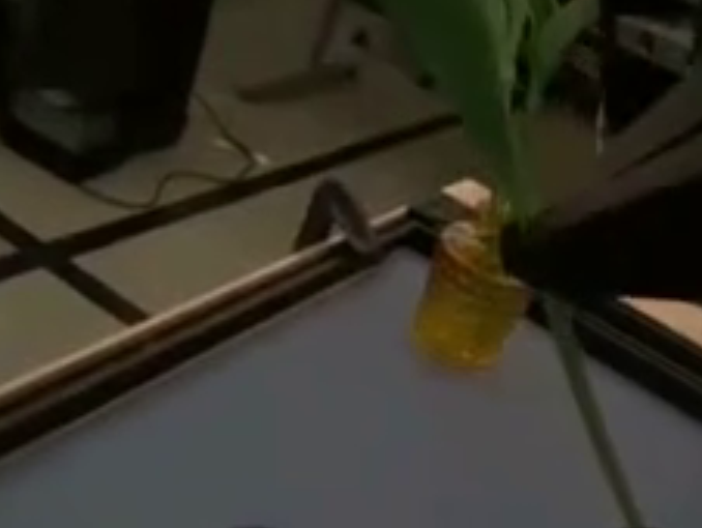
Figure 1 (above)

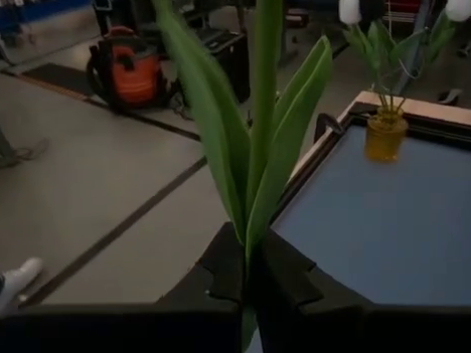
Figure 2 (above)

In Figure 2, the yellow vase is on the right.
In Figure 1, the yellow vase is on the right.
